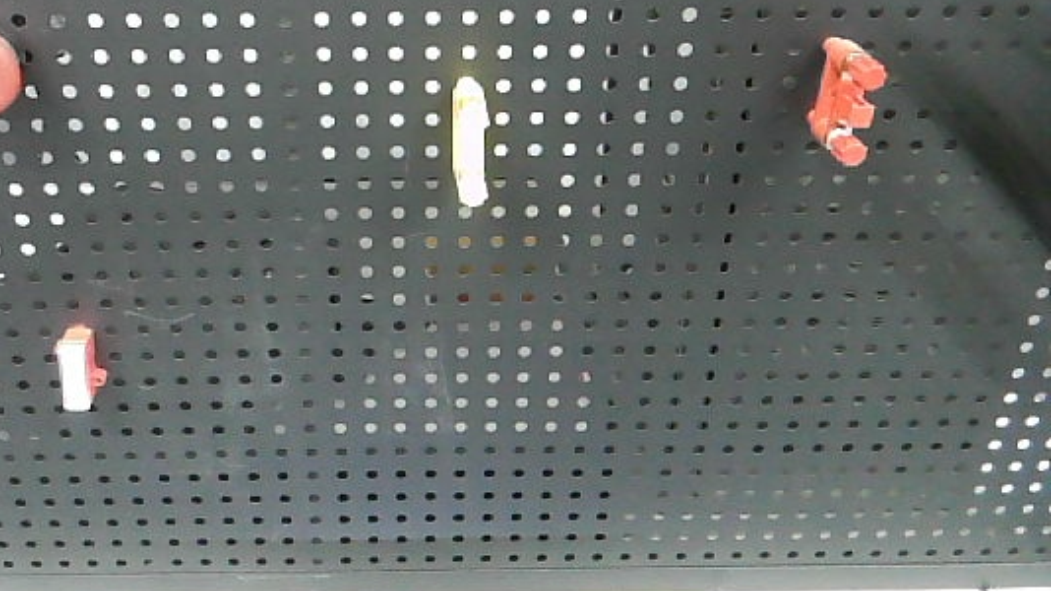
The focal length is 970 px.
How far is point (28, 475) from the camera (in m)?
0.522
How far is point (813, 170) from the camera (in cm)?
45.3
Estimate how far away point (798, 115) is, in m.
0.439
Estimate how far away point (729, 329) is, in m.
0.485
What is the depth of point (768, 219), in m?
0.464
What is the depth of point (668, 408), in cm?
50.6
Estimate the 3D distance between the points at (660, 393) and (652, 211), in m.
0.105
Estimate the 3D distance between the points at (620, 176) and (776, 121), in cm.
7.4
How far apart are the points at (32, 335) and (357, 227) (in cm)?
17.3
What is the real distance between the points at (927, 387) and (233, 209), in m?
0.367
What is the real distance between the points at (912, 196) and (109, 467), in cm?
42.9
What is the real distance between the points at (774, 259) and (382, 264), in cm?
19.1
